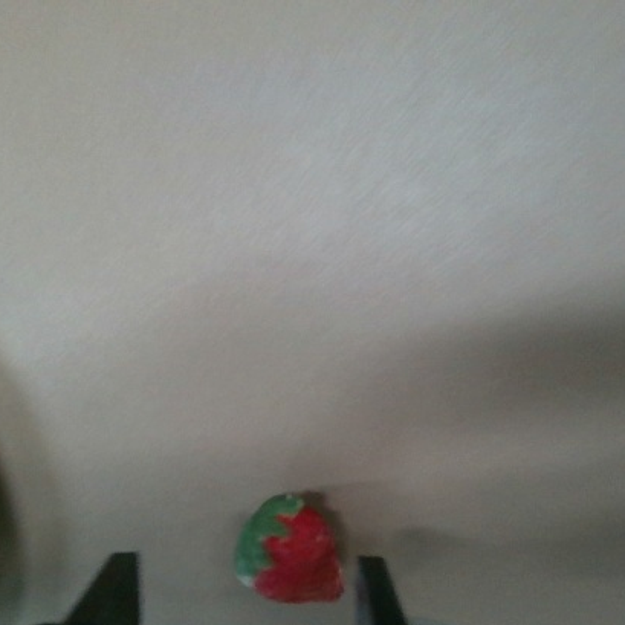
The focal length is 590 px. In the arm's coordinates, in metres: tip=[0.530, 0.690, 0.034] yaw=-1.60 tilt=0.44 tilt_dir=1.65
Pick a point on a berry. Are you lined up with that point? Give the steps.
Berry: at (289, 550)
Going straight down, the gripper lands at: (268, 566)
Gap right in the image ≈ 0.006 m
Gap up in the image ≈ 0.005 m
Image right, in the arm's axes = (cos(yaw), sin(yaw)) = (cos(-1.60), sin(-1.60)) = (-0.029, -1.000)
Image up, in the arm's axes = (-sin(yaw), cos(yaw)) = (1.000, -0.029)
Move = gap right × image right + gap up × image up = 0.006 × (-0.029, -1.000) + 0.005 × (1.000, -0.029) = (0.005, -0.006) m
Goal = tip + move = (0.530, 0.690) + (0.005, -0.006) = (0.535, 0.684) m
Distance to move = √(0.005² + (-0.006)²) = 0.008 m
Lined up (within 0.02 m)? 0.008 < 0.02, so yes
